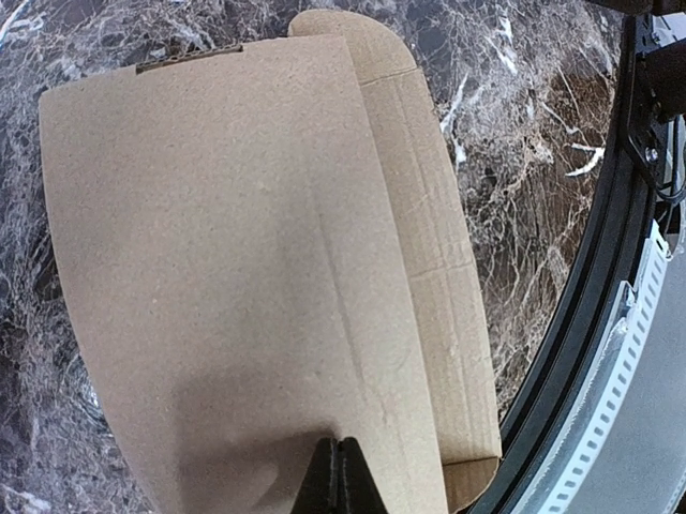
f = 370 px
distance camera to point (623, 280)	207 mm
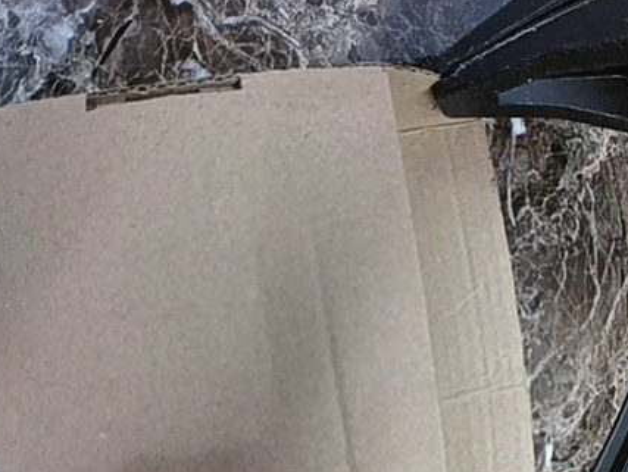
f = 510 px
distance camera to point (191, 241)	88 mm
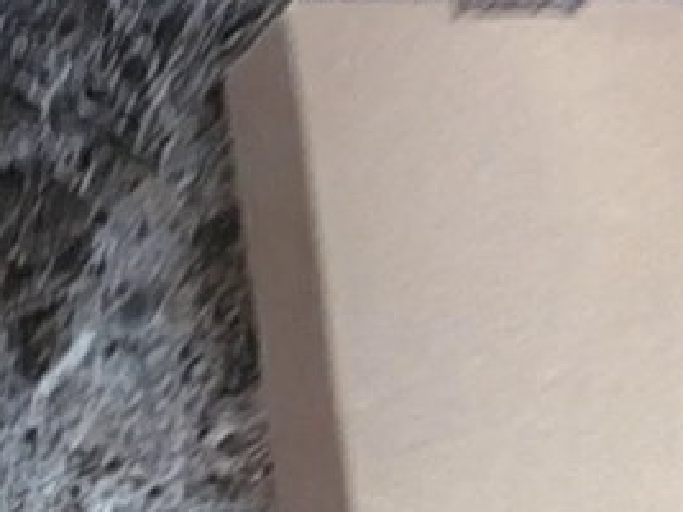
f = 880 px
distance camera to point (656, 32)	169 mm
